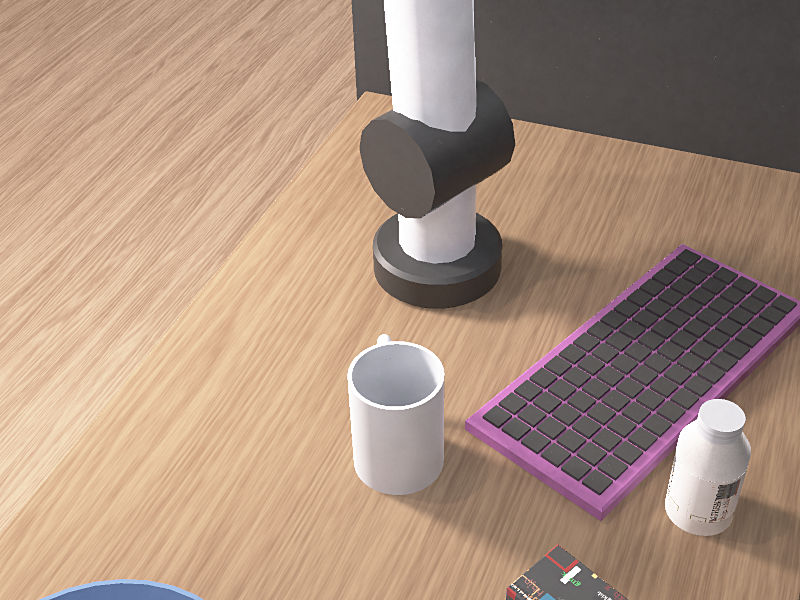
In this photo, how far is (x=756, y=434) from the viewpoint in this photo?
848mm

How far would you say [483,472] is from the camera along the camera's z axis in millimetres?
825

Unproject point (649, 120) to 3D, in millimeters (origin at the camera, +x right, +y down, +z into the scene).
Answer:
(259, -187, 1138)

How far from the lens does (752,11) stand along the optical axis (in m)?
1.026

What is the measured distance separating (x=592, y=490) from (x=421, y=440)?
0.130 m

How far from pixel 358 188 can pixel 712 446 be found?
1.641 ft

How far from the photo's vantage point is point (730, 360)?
2.905 feet

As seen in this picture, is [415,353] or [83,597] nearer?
[83,597]

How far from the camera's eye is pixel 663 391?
2.825ft

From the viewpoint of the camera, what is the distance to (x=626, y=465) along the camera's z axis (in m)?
0.805

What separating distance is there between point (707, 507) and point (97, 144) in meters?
2.025

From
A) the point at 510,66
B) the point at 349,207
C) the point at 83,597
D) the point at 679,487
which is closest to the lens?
the point at 83,597

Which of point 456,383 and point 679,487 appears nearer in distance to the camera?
point 679,487

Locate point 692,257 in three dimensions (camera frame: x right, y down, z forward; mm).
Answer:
(263, -38, 986)

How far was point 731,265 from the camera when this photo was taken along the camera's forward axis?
1003 millimetres

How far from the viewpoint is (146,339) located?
200.0 cm

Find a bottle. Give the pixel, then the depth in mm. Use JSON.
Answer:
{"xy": [709, 469], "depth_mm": 733}

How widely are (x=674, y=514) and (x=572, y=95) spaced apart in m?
0.525
